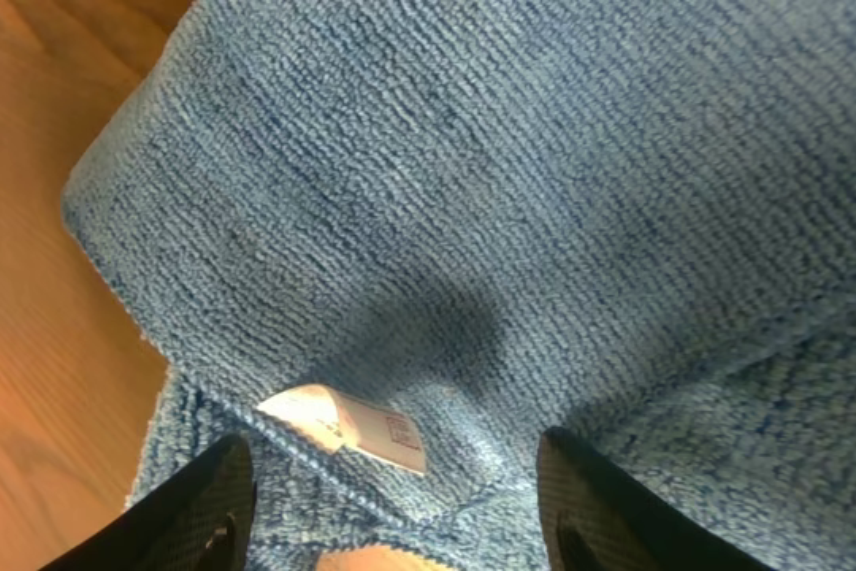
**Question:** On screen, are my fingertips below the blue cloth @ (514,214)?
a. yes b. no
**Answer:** a

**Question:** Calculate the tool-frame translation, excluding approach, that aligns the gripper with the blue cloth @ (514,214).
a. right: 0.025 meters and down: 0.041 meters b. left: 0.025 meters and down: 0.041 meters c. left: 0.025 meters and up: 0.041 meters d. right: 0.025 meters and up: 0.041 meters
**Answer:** d

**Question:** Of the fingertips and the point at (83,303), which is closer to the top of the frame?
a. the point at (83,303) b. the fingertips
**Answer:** a

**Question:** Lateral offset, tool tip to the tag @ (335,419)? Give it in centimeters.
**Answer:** Left: 1.0 centimeters.

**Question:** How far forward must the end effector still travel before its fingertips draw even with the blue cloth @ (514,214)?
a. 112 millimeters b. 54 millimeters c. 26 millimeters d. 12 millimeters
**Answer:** c

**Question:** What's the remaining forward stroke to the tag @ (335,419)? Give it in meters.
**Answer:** 0.012 meters.

